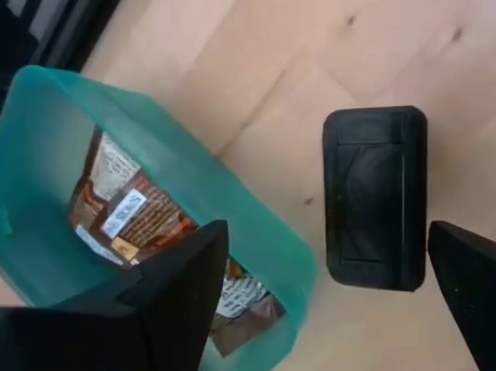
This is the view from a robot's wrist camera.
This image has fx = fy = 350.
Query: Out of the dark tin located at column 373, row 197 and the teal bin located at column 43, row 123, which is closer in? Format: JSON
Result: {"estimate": "dark tin"}
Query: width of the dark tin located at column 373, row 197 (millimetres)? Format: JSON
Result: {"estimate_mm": 30}
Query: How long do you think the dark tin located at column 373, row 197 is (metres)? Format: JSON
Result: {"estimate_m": 0.054}
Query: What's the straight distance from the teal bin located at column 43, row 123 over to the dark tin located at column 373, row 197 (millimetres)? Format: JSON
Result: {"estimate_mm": 182}
